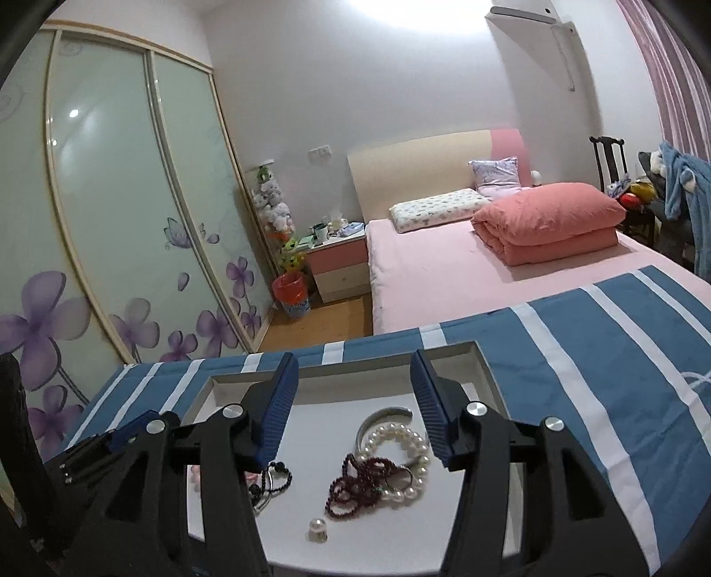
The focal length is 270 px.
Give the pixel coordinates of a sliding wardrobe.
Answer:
(111, 200)

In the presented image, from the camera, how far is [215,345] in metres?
1.383

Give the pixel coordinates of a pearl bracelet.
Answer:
(400, 448)

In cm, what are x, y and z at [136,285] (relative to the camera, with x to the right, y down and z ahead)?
(-94.4, -1.3, 90.6)

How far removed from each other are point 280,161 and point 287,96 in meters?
0.557

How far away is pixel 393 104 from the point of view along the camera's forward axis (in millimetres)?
1741

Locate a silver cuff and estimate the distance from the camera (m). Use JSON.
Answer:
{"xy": [382, 415], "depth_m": 0.234}

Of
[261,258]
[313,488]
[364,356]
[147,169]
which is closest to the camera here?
[313,488]

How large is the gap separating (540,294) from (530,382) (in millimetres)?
747

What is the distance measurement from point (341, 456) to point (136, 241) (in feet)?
4.145

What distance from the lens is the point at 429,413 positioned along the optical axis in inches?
3.59

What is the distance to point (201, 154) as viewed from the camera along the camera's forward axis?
4.892ft

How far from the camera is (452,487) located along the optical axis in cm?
15.6

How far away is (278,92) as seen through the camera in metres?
1.710

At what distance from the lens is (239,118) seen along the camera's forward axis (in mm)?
1796

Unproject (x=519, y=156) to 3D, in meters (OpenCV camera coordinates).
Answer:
(1.324, -1.064, 1.738)

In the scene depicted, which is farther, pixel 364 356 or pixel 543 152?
pixel 543 152

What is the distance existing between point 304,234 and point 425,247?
1.161 meters

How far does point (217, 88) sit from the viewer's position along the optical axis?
1660mm

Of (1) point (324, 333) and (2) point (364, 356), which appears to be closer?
(2) point (364, 356)

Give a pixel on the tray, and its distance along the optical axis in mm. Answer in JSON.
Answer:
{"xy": [356, 377], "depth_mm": 280}
